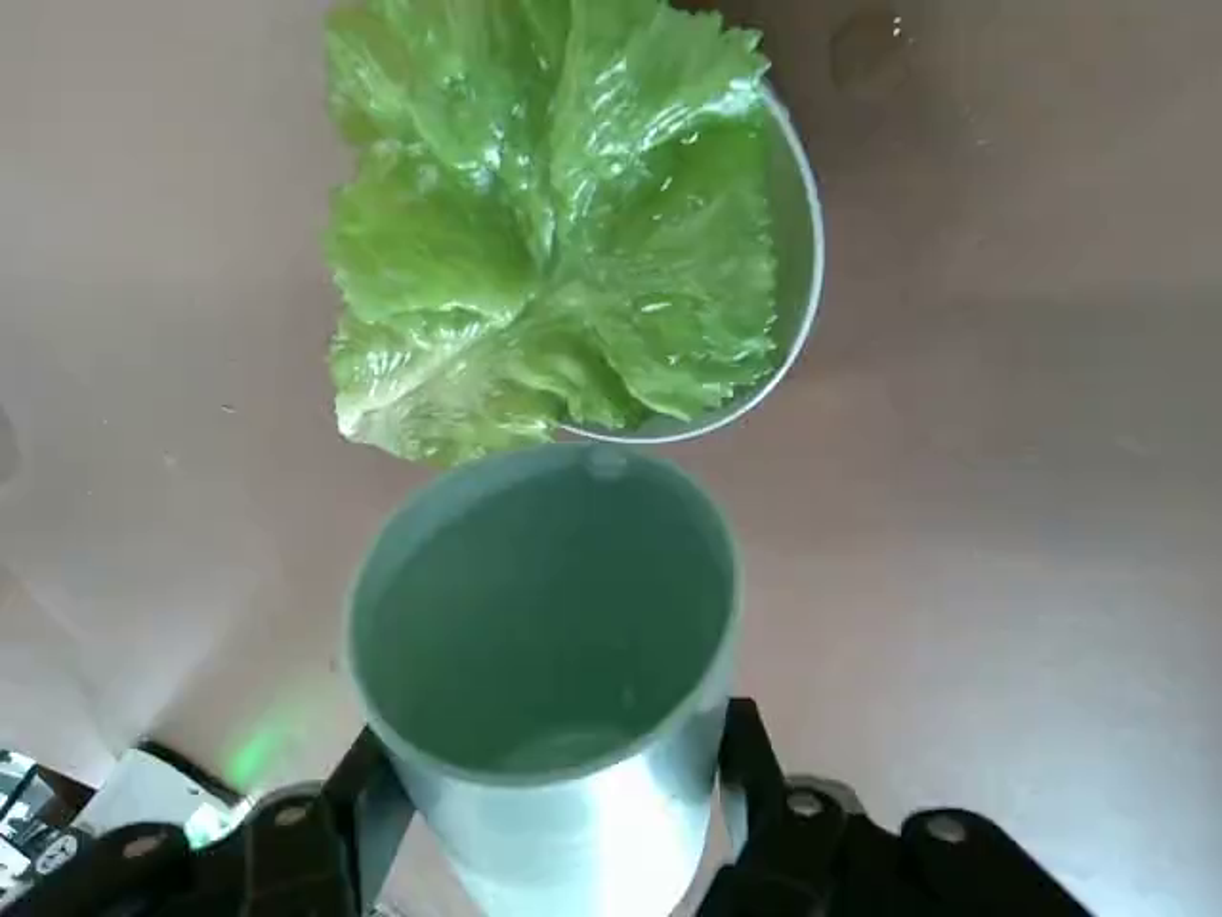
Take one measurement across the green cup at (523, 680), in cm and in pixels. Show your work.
Real size: about 6.2 cm
Endpoints: (354, 680), (730, 680)
Size in the image = 730 - 354 = 376 px
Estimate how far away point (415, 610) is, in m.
0.15
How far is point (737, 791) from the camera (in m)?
0.12
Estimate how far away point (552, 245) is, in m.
0.19
